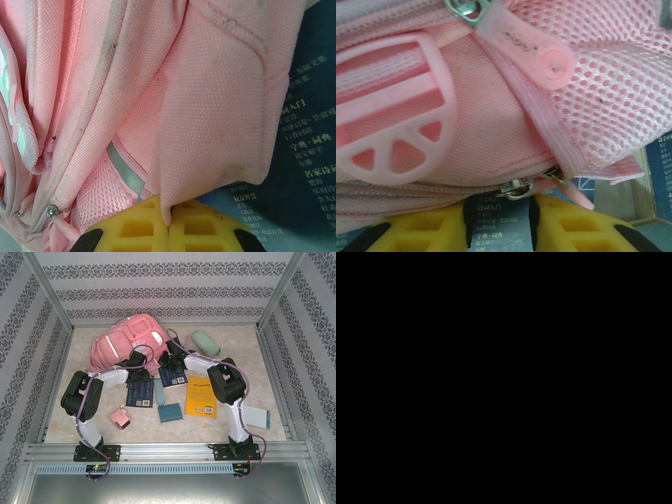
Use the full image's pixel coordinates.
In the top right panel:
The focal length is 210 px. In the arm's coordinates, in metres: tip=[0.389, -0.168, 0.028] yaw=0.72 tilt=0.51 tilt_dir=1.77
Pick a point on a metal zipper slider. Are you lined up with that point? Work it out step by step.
Metal zipper slider: pixel (517, 188)
Going straight down, the gripper lands at: (497, 196)
Error right in the image ≈ 0.003 m
Error up in the image ≈ 0.011 m
Image right, in the arm's axes = (cos(yaw), sin(yaw)) = (cos(0.72), sin(0.72)) = (0.752, 0.659)
Image up, in the arm's axes = (-sin(yaw), cos(yaw)) = (-0.659, 0.752)
Move = error right · image right + error up · image up = 0.003 · (0.752, 0.659) + 0.011 · (-0.659, 0.752) = (-0.005, 0.010) m
New position = tip + move = (0.389, -0.168) + (-0.005, 0.010) = (0.384, -0.158) m
Length of the move = √((-0.005)² + 0.010²) = 0.011 m
Lined up (within 0.02 m)? 0.011 < 0.02, so yes
